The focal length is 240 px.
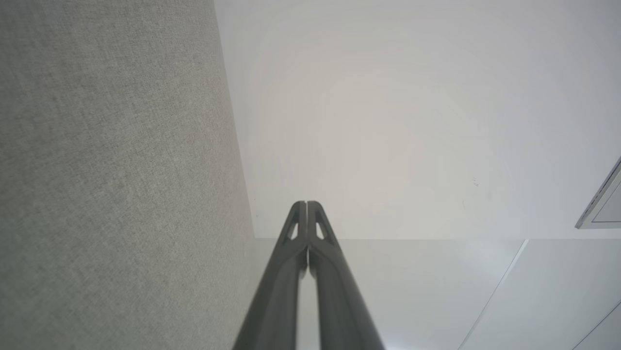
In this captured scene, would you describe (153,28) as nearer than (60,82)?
No

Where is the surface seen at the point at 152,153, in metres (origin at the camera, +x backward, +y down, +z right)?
(-0.201, -0.013, -0.134)

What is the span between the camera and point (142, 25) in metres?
0.191

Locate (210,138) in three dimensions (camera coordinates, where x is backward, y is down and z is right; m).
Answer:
(-0.317, -0.040, -0.131)

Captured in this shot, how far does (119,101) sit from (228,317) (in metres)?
0.354

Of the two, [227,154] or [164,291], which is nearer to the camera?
[164,291]

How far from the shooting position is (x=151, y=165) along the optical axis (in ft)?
0.656

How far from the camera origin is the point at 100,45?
0.499 feet

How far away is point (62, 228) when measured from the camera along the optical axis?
131 mm

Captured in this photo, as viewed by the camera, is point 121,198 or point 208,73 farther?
point 208,73

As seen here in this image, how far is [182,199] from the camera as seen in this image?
0.805ft

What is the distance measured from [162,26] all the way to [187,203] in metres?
0.175

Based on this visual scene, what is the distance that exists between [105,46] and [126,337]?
21.3 cm

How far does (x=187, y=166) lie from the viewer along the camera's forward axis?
0.256 m

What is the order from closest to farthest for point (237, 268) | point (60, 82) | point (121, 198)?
point (60, 82) < point (121, 198) < point (237, 268)

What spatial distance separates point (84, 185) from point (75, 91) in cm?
5.7

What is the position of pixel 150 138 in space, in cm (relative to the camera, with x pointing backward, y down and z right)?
(-19.9, -2.5, -13.5)

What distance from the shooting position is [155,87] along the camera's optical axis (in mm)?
207

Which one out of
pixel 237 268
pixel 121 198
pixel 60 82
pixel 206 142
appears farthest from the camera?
pixel 237 268

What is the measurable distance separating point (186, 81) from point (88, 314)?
0.220m

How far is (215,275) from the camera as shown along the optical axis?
327 mm

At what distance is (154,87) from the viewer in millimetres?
206

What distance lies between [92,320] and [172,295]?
0.085 meters
